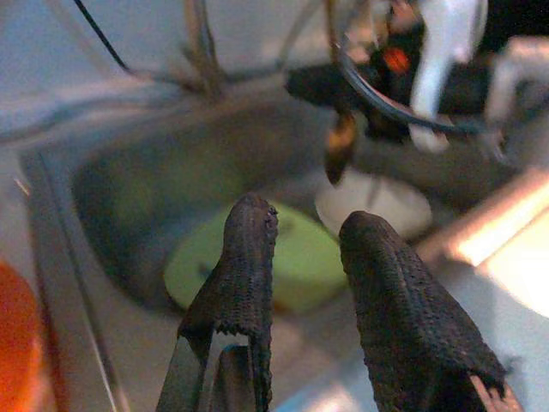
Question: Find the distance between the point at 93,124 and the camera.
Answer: 42.2 cm.

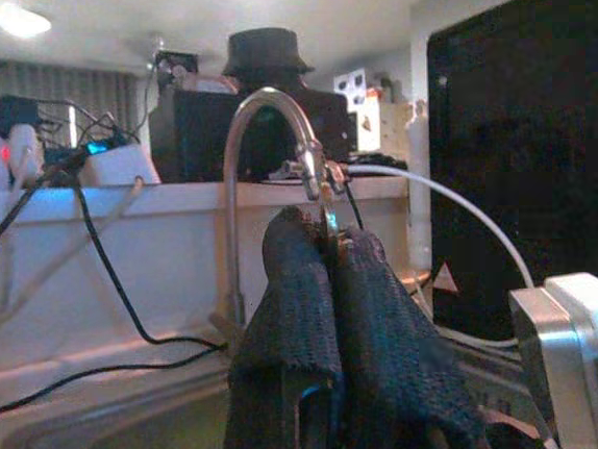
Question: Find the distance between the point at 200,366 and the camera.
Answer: 52.6 cm.

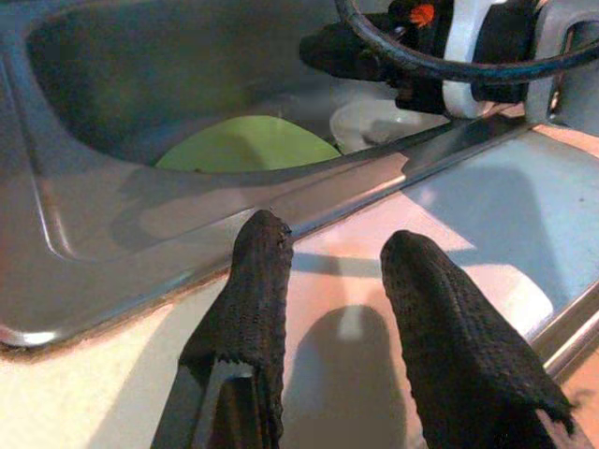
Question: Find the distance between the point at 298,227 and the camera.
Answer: 13.3 cm.

